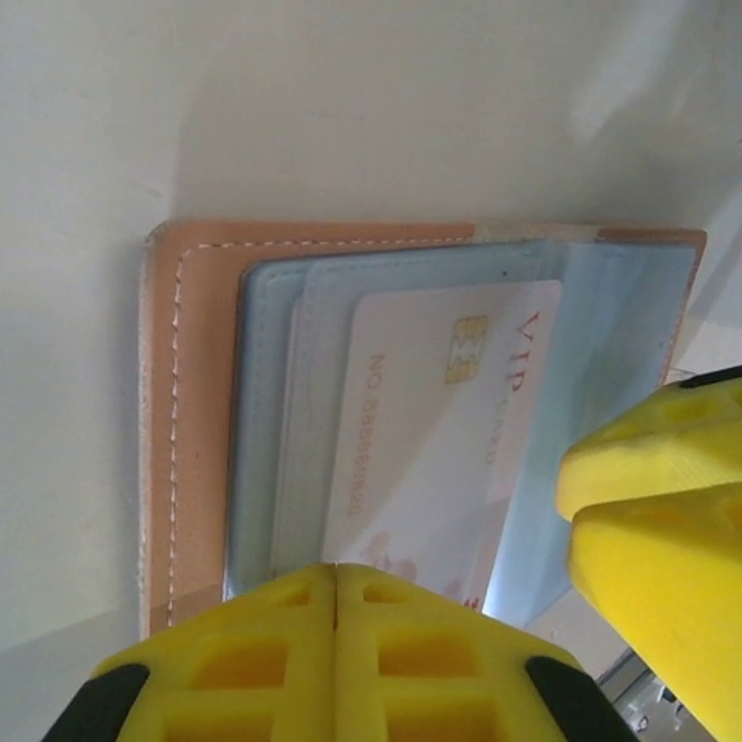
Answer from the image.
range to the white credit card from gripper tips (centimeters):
4.2
